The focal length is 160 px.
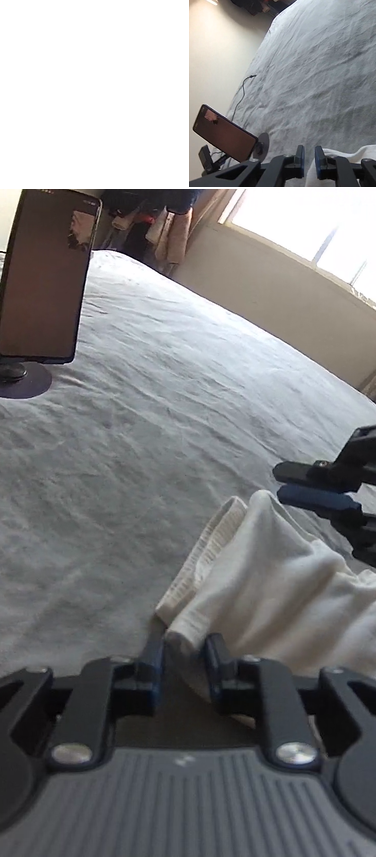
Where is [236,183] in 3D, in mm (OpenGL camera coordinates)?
(-23, -40, -60)

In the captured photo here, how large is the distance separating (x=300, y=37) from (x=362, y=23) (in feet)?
1.018

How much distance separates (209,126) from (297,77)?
25.6 cm

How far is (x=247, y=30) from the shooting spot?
223.6 cm

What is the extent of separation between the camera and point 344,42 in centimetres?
30.7

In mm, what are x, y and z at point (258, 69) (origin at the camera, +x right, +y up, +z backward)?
(-142, 145, -914)

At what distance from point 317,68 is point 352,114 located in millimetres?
172

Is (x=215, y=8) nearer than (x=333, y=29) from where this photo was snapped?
No

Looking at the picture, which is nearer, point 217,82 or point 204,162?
point 204,162

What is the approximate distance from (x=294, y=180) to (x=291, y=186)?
0.013 metres

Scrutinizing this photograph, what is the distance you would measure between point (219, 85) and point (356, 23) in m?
1.719

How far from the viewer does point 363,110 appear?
185 mm

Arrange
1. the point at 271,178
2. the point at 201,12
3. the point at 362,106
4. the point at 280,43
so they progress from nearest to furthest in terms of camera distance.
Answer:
the point at 271,178, the point at 362,106, the point at 280,43, the point at 201,12

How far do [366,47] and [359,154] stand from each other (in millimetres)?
194

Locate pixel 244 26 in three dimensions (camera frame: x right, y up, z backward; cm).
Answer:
(-61.1, 104.0, -223.0)

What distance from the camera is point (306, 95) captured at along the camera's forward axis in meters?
0.325

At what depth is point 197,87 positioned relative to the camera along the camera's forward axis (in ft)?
5.239

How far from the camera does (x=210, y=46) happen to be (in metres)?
1.833

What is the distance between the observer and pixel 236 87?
187.3 cm

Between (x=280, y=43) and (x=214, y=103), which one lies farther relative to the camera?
(x=214, y=103)

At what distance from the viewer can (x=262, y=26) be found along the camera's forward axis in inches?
95.15

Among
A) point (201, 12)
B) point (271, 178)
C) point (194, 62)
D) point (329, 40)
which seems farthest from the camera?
point (201, 12)

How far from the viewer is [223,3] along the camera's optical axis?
2140 mm
